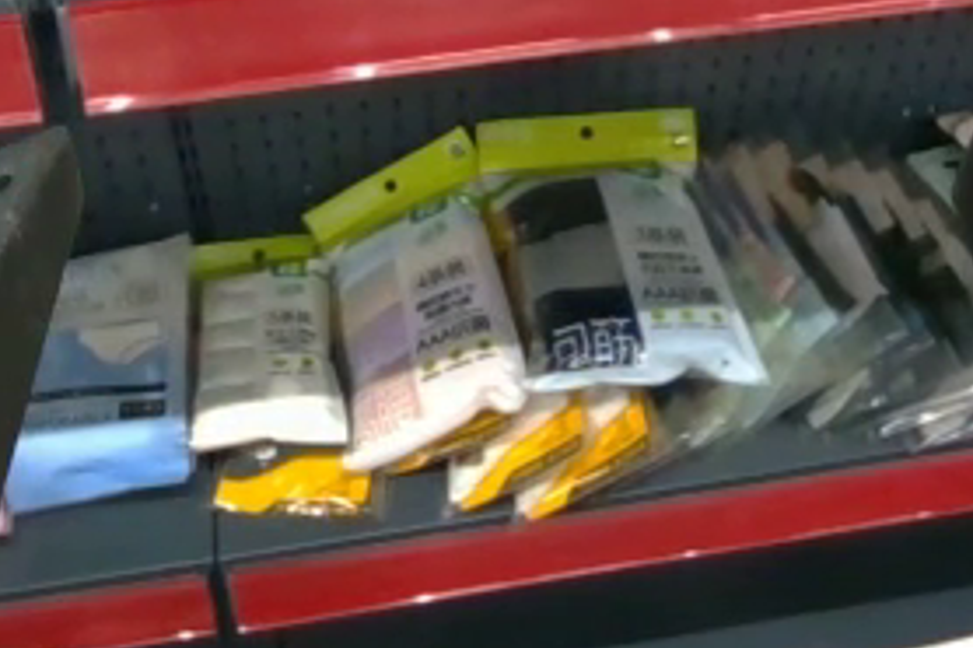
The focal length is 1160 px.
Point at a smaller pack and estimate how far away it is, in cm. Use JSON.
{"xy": [631, 320], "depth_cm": 67.5}
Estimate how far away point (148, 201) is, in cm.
82.1
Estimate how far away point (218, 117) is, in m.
0.79
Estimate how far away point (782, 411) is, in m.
0.71
